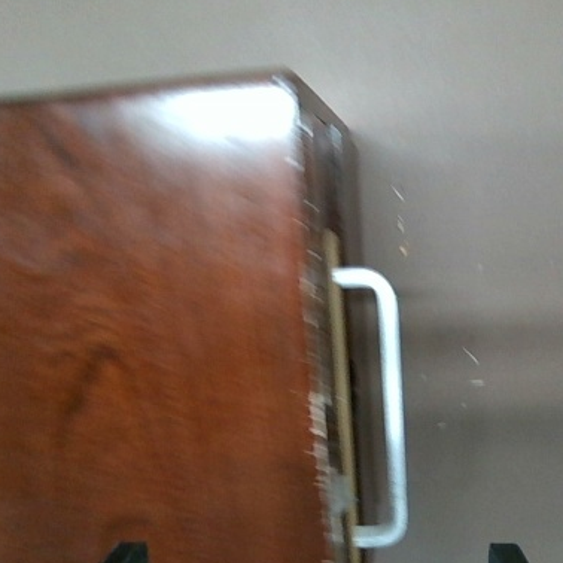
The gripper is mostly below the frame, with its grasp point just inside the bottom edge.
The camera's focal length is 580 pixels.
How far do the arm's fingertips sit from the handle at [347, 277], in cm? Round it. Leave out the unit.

17

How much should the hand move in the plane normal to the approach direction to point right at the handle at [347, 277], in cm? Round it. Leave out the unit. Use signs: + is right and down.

(1, -8)

